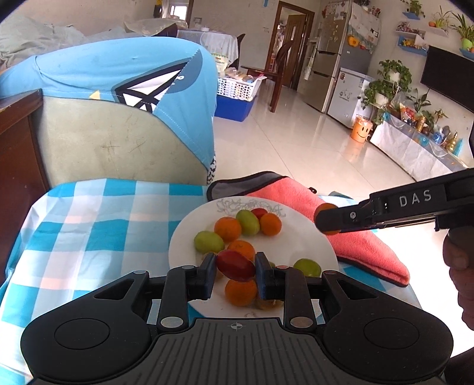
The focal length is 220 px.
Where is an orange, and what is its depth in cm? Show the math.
Position in the image: (227, 227)
Edges: (219, 219), (238, 237)
Apparent size = √((238 − 219)² + (237 − 219)²) = 26 px
True size ≈ 3.1 cm
Depth = focal length × true size / apparent size = 220 × 3.1 / 26 = 26.2 cm
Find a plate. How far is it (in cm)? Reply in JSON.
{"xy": [298, 240], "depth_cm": 28.9}
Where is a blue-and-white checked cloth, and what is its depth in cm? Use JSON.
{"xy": [89, 233], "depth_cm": 24.8}
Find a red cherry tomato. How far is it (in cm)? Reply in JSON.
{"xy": [231, 262], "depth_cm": 13.7}
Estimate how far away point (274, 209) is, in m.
0.32
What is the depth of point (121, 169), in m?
0.33
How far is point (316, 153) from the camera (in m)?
1.48
